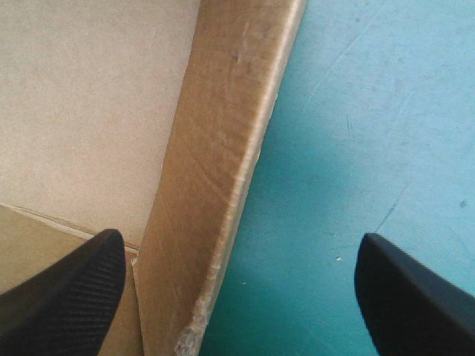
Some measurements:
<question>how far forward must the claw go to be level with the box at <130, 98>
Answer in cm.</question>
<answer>11.6 cm</answer>
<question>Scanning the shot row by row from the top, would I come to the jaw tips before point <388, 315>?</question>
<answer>Yes</answer>
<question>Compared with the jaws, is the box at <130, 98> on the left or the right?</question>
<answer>Left</answer>
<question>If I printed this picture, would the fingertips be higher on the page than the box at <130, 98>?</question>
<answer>No</answer>
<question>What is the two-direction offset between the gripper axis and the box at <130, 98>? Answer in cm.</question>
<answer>Left by 6.5 cm, then up by 3.1 cm</answer>
